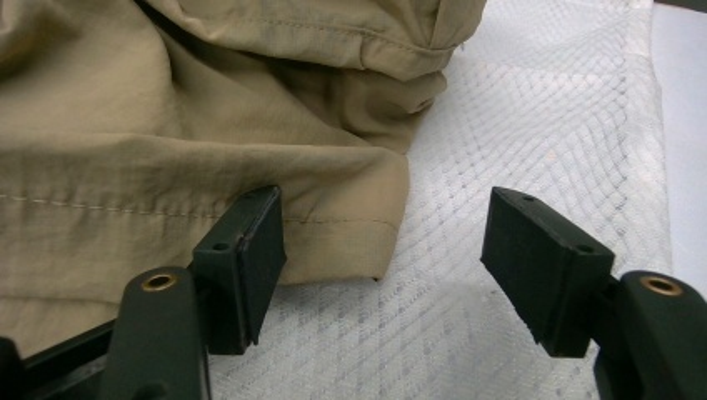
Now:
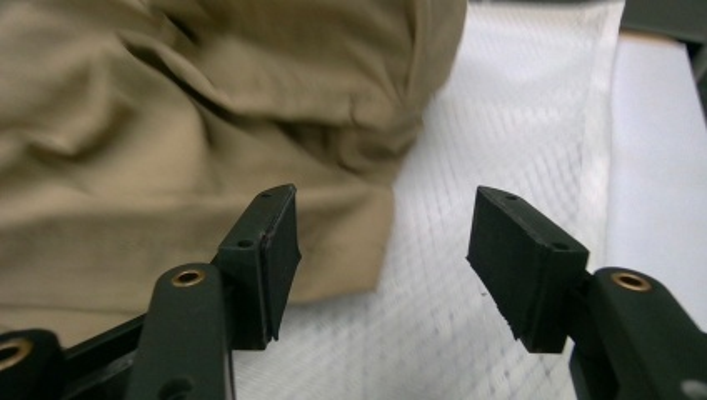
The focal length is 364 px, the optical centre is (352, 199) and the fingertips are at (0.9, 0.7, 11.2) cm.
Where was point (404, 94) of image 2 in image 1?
[430, 32]
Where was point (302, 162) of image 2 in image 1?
[297, 115]
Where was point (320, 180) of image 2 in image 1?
[319, 138]
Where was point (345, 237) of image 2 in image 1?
[348, 210]
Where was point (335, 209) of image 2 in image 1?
[337, 174]
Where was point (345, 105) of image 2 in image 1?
[354, 43]
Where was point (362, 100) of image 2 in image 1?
[376, 37]
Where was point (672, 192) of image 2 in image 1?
out of view
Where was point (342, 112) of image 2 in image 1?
[349, 51]
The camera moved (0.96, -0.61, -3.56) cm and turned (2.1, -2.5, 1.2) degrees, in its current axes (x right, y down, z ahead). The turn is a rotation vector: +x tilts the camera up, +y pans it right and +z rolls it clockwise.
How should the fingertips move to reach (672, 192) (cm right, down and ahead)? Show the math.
Same point in image 1: out of view, so can't triangulate
Depth ≈ 18.3 cm
Right of the camera ≈ 16.3 cm
Down from the camera ≈ -0.4 cm
From the fingertips = (right, down, depth) - fingertips = (16.3, -0.4, 18.3) - (0.9, 0.7, 11.2) = (15.4, -1.1, 7.1) cm
Between the fingers? no
